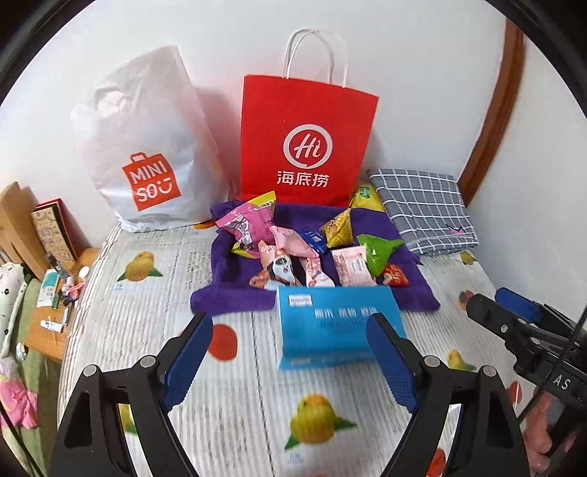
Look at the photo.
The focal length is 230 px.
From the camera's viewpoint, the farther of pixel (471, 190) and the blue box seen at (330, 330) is pixel (471, 190).
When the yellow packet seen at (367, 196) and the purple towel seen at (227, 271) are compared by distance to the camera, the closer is the purple towel.
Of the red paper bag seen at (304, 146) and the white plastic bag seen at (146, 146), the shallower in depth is the white plastic bag.
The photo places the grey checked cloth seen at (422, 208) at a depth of 48 centimetres.
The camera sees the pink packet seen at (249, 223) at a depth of 33 centimetres.
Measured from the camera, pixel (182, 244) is 37 centimetres away.
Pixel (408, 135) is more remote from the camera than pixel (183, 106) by 21 centimetres.
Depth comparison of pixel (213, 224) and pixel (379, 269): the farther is pixel (213, 224).
